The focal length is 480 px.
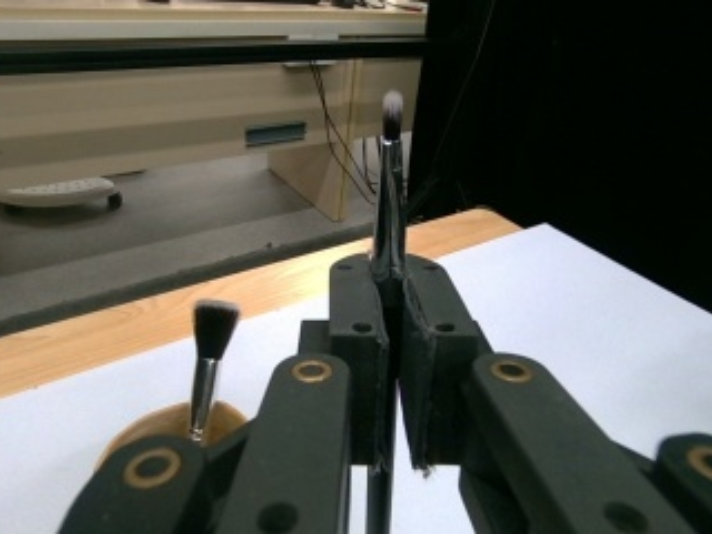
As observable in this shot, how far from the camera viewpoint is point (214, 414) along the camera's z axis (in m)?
0.255

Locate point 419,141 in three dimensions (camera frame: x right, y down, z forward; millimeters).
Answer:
(203, -408, 1578)

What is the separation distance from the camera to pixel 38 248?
5.085 feet

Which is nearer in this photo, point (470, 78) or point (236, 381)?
point (236, 381)

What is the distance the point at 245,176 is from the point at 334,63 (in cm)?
79.5

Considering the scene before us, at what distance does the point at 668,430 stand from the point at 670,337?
5.15 inches

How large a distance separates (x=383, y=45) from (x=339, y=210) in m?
0.751

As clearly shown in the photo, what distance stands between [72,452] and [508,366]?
1.083 feet

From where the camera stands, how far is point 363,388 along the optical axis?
0.080 metres

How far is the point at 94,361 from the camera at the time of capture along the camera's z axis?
39.5 cm

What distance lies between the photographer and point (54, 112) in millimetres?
1157

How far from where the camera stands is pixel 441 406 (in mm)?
81

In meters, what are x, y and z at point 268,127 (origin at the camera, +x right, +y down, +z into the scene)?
(-0.280, -0.440, 1.515)

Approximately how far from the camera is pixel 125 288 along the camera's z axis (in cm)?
142.8

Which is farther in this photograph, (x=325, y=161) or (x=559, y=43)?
(x=325, y=161)

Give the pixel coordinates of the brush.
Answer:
(388, 190)

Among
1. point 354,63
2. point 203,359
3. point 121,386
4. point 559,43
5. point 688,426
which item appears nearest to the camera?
point 203,359

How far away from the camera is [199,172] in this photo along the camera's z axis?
2137 mm
